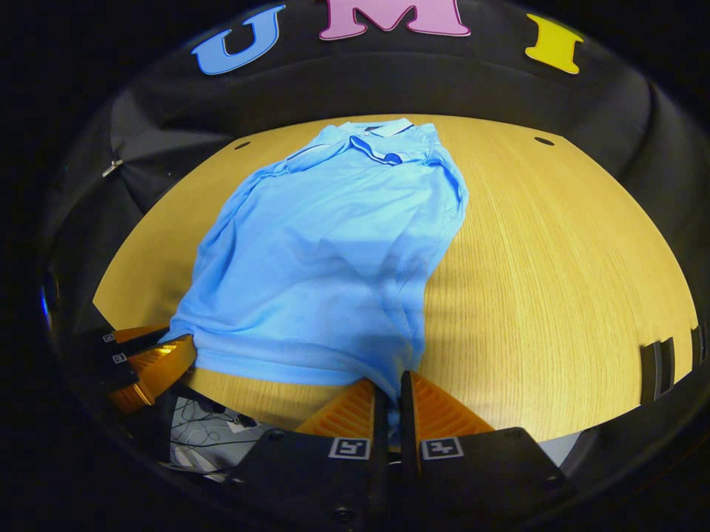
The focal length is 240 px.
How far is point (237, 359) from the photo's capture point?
163 millimetres

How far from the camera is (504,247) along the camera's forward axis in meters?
0.192

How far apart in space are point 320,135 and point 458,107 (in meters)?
0.411

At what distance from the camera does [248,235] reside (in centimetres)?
25.5

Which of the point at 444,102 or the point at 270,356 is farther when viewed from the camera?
the point at 444,102

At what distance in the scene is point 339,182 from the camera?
293 mm

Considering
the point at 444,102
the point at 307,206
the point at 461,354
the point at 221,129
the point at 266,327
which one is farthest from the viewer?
the point at 221,129

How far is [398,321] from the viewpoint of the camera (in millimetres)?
160

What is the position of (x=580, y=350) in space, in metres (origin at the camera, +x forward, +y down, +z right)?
(0.110, 0.077, 0.176)

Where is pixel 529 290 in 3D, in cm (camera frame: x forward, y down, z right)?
(15.8, 2.3, 14.4)

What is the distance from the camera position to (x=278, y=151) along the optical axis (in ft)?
1.546

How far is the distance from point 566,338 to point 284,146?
0.639 m

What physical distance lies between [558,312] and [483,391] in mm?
100

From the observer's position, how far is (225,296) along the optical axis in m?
0.202

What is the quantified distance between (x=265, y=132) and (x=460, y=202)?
0.761 meters

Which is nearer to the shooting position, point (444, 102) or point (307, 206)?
point (307, 206)

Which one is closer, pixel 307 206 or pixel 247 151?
pixel 307 206

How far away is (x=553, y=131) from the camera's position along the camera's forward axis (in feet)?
1.350

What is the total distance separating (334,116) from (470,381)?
0.797 metres

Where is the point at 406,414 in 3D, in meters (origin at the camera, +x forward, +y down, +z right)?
(0.089, 0.079, 0.021)

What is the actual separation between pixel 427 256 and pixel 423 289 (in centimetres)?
3.7

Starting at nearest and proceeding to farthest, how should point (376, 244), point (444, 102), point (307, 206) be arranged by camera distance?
1. point (376, 244)
2. point (307, 206)
3. point (444, 102)

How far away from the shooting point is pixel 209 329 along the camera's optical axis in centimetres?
17.8
